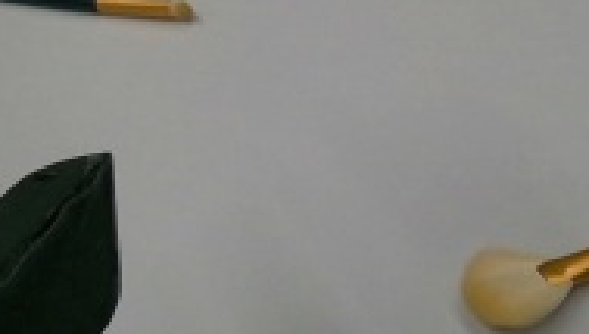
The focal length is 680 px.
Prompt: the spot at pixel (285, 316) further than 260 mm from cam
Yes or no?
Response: No

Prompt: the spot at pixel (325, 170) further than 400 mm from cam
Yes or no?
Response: No

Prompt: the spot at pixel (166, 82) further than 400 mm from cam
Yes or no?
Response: No

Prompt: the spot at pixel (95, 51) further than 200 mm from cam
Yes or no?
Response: Yes

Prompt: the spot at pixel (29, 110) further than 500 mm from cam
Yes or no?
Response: No

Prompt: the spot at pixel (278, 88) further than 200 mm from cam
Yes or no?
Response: Yes

